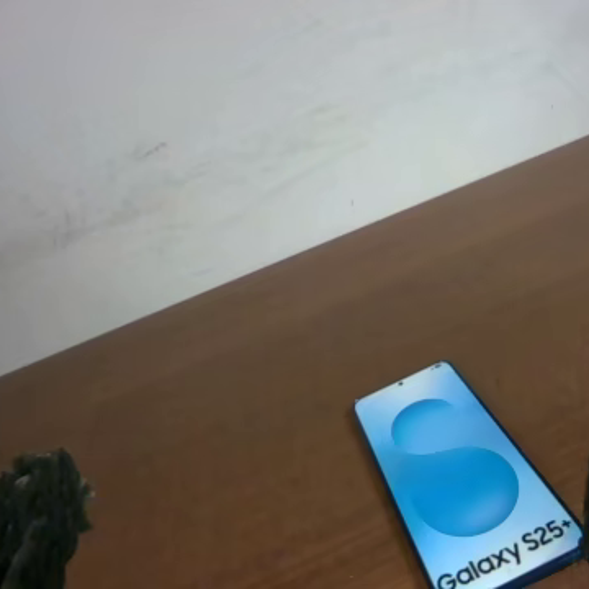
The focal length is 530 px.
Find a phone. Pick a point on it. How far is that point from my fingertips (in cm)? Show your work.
Where the fingertips would meet: at (337, 483), depth: about 9.5 cm
Phone: at (493, 526), depth: about 25.7 cm
Forward = object depth - fingertip depth = 25.7 - 9.5 = 16.2 cm
Right of the fingertips: about 7.4 cm
Down from the fingertips: about 7.8 cm
Total distance = sqrt(forward^2 + right^2 + down^2) = sqrt(16.2^2 + 7.4^2 + 7.8^2) = 19.4 cm
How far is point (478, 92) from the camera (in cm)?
60.6
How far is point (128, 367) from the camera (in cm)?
53.7
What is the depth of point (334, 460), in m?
0.338
